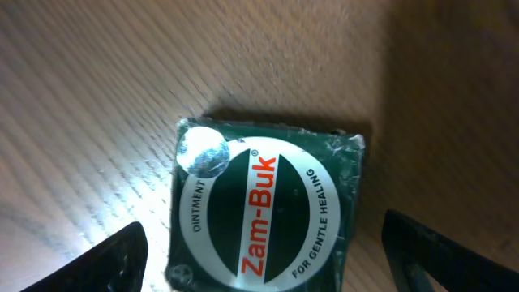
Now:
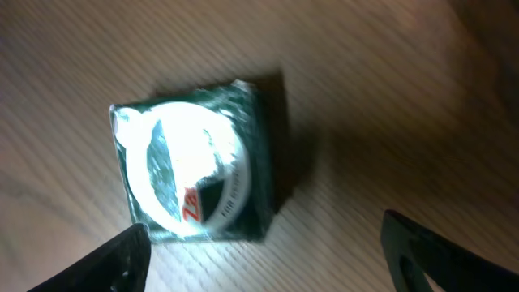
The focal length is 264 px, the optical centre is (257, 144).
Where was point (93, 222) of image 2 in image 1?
hidden
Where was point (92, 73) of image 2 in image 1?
[137, 79]
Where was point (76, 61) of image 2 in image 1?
[117, 61]
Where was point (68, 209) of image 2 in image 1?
[67, 242]
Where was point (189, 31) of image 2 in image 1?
[275, 52]
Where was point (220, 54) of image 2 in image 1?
[308, 85]
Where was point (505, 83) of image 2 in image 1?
out of view
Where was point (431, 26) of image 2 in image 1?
out of view
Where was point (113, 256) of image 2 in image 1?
on the gripper
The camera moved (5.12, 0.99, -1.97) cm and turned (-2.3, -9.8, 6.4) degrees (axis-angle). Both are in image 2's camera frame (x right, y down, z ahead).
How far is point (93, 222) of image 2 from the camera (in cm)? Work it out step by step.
Same point in image 1: hidden, so can't triangulate
Depth ≈ 15.2 cm
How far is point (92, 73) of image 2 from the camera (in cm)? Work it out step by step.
Same point in image 1: (137, 79)
Lens distortion: small
Without the rotation = (137, 79) rotated by (2.3, 9.8, -6.4) degrees = (181, 83)
Shift in x = 181 - 92 = 89 px
Pixels from centre = 181 - 257 = -76 px
Depth = (focal length · move right - pixels from centre · move ahead) / shift = (264 · 5.12 - (-76) · (-1.97)) / 89 = (1351.68 - 149.72) / 89 = 1201.96 / 89 = 13.5 cm
